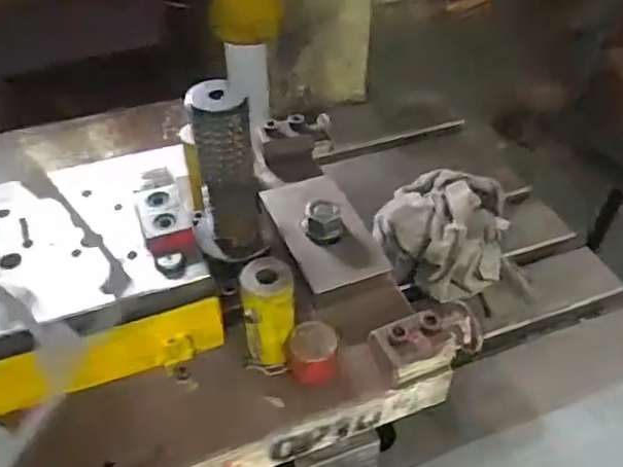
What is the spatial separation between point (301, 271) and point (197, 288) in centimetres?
13.2

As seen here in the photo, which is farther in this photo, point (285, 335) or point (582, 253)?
point (582, 253)

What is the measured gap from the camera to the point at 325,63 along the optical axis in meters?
1.024

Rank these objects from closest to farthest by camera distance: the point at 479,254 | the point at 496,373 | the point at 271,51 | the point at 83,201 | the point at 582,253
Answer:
the point at 83,201 < the point at 496,373 < the point at 479,254 < the point at 582,253 < the point at 271,51

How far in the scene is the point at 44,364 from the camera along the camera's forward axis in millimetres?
387

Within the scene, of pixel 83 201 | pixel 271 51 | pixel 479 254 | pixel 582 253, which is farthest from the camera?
pixel 271 51

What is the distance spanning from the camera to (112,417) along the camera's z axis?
0.513 metres

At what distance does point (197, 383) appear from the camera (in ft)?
1.765

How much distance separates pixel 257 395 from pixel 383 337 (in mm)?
117

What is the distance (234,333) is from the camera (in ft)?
1.833

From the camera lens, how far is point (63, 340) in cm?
39.8

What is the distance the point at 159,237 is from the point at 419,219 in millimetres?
358

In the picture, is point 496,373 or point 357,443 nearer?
point 357,443

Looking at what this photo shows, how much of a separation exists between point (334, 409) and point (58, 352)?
0.226 metres

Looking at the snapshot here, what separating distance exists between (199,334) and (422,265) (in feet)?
1.078

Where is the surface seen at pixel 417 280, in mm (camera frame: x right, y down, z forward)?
(130, 57, 769)

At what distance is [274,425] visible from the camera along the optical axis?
0.517 meters

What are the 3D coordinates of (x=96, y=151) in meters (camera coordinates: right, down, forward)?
(-0.445, -0.169, 1.312)

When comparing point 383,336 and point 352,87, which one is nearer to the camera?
point 383,336

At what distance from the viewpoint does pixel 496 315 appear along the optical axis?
0.738 meters

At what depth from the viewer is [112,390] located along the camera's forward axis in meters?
0.521

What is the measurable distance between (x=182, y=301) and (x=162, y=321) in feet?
0.176

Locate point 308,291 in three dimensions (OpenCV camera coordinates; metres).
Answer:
(-0.003, 0.054, 0.584)
